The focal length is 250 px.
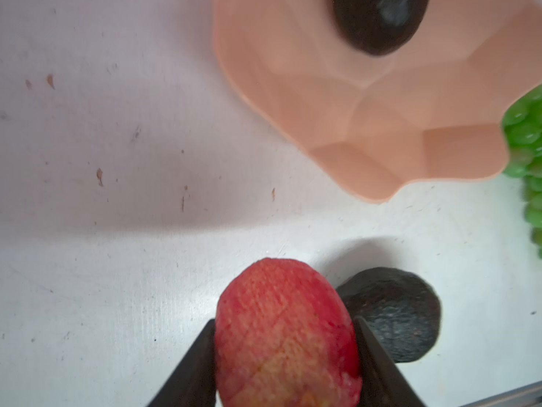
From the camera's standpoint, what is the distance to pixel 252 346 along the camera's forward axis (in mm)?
72

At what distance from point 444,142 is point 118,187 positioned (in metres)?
0.243

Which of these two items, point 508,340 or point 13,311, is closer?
point 13,311

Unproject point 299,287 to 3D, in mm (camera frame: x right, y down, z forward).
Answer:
(9, 26, 81)

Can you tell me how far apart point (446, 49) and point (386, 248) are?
16.9cm

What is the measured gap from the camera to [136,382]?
18.9 centimetres

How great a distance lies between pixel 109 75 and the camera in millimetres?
172

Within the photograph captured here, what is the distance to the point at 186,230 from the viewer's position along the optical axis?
0.188m

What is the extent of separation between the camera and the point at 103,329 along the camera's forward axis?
18.2 centimetres

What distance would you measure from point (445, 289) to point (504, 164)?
0.421ft

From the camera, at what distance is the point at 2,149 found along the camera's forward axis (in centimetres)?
16.4

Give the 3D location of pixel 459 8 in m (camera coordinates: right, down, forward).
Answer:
(0.157, -0.152, 0.194)

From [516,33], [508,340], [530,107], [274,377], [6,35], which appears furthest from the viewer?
[508,340]

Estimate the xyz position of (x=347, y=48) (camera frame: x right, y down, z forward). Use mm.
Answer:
(62, -118, 194)

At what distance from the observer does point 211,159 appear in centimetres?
18.8

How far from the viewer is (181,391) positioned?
0.064m

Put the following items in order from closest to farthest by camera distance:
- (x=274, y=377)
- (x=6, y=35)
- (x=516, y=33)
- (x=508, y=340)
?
(x=274, y=377), (x=6, y=35), (x=516, y=33), (x=508, y=340)

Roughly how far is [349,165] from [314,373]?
115 millimetres

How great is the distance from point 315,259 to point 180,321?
0.114m

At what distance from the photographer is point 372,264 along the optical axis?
0.219m

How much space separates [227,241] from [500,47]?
0.260m

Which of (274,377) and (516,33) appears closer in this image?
(274,377)

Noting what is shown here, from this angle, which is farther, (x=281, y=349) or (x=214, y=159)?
(x=214, y=159)
